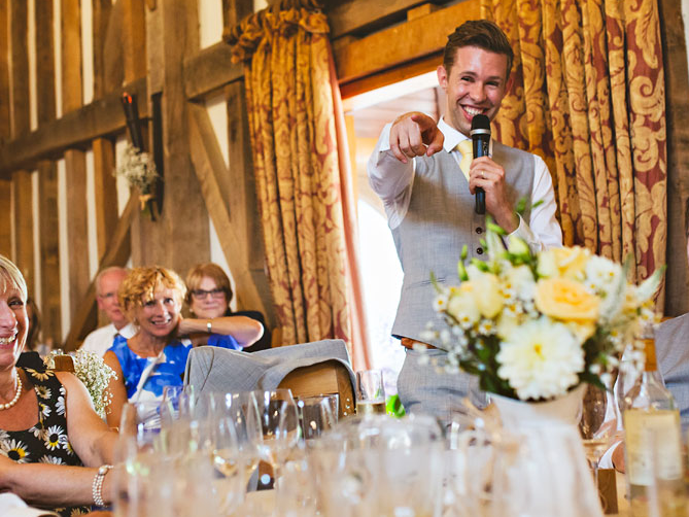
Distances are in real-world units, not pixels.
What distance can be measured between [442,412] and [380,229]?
480 centimetres

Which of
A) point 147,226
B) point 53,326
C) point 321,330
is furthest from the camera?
point 53,326

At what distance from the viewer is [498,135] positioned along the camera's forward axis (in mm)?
3211

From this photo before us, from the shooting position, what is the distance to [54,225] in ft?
24.3

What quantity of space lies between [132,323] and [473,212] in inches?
87.3

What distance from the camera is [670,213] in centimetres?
284

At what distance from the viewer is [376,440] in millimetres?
1001

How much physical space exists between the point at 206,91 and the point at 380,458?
4.69 meters

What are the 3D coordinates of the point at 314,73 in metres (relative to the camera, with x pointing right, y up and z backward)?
(-0.16, 0.97, -4.28)

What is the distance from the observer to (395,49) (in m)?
3.97

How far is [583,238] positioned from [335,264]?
1.61m

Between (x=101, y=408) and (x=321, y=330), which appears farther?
(x=321, y=330)

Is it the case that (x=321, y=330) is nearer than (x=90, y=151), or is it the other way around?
(x=321, y=330)

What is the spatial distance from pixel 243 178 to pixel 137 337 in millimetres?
1547

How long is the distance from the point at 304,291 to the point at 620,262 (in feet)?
6.37

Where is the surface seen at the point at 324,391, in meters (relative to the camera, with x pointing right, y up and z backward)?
(-0.06, -0.39, -2.37)

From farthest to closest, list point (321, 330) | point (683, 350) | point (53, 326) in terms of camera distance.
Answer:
1. point (53, 326)
2. point (321, 330)
3. point (683, 350)

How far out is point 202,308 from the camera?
4.48m

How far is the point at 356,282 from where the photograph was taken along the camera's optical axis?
14.2 feet

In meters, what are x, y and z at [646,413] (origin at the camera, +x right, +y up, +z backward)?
(0.43, -0.22, -1.14)

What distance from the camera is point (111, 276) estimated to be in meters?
5.00

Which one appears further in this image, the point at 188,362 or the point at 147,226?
the point at 147,226

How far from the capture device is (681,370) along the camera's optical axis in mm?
2229
